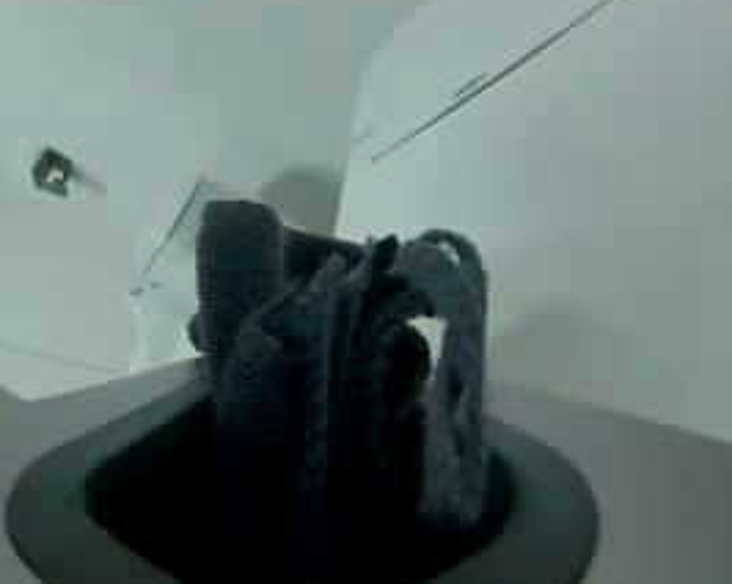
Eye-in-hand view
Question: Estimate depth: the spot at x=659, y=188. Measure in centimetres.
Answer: 15.7 centimetres

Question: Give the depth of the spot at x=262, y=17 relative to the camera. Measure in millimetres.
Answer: 539 millimetres

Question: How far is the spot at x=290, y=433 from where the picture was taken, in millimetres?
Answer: 88 millimetres

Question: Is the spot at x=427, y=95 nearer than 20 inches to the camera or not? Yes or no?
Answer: Yes

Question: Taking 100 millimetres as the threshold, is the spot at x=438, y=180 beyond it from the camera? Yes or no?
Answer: Yes

